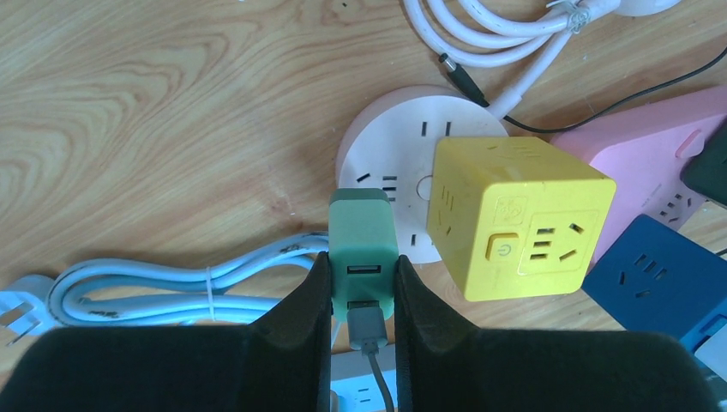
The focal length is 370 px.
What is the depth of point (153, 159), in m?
0.206
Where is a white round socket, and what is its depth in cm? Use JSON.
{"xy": [385, 160], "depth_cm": 19.4}
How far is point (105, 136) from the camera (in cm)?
19.7
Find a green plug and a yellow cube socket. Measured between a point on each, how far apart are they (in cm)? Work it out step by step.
Green plug: pixel (362, 232), depth ≈ 13.9 cm
Yellow cube socket: pixel (521, 201), depth ≈ 14.5 cm
Difference across the image ≈ 6.4 cm
Depth difference = 14.5 − 13.9 = 0.6 cm
Distance = √(difference across the image² + depth difference²) = √(6.4² + 0.6²) = 6.4 cm
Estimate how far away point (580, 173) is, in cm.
15.2
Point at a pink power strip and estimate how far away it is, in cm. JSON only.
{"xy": [639, 143], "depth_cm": 18.9}
